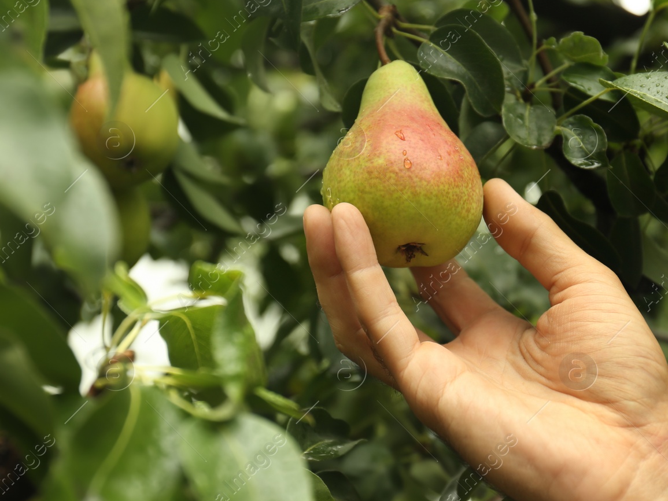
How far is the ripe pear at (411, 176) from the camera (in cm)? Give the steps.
Opposite edges: (366, 84), (467, 243)
Physical span ≈ 7.5 cm
Span in the image = √((467 − 366)² + (243 − 84)²) = 188 px
Focal length ≈ 1180 px
Distance from the camera = focal length × physical span / span in the image = 1180 × 7.5 / 188 = 47.1 cm
